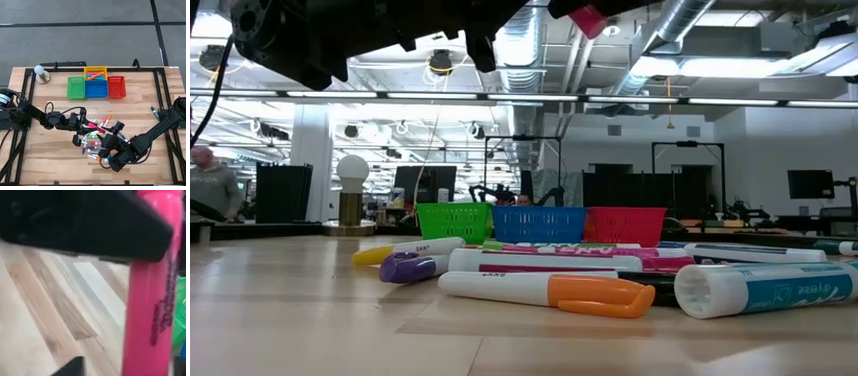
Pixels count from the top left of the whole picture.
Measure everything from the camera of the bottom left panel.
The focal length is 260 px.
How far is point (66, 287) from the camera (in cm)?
45.5
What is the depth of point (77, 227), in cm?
9.7
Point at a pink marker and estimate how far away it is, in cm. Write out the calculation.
Pixel: (150, 312)
Edges: (126, 313), (172, 317)
Span in pixels = sqrt((172 - 126)^2 + (317 - 313)^2) = 46 px
Physical span ≈ 1.6 cm
Distance = focal length * physical span / span in pixels = 260 * 1.6 / 46 = 9.0 cm
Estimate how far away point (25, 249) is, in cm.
49.5
